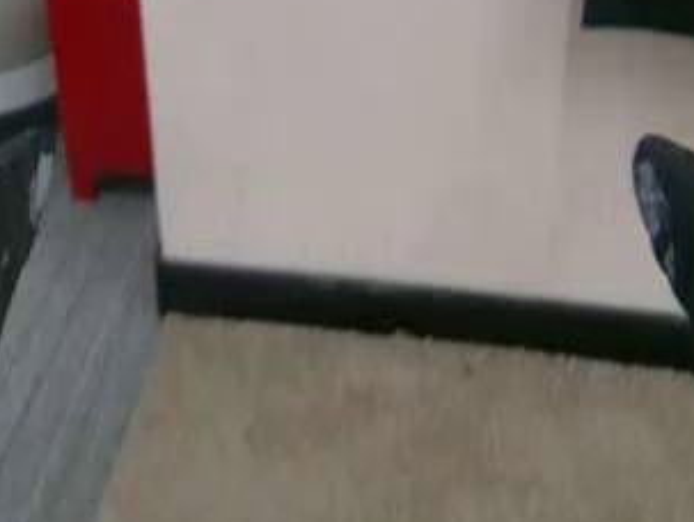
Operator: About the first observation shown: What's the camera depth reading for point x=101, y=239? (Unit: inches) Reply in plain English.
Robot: Roughly 35.9 inches from the viewpoint.
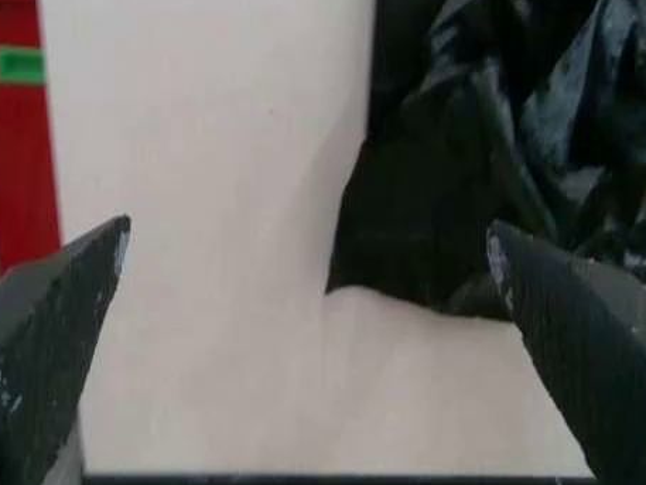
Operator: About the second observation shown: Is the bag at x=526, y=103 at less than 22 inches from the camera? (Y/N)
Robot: Y
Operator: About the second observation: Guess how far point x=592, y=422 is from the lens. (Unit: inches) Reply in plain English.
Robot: I'd say 3.9 inches.
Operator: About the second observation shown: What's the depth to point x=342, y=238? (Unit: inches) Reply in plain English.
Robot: Depth: 23.8 inches.
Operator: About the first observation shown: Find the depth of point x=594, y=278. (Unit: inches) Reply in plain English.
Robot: Maybe 30.4 inches.
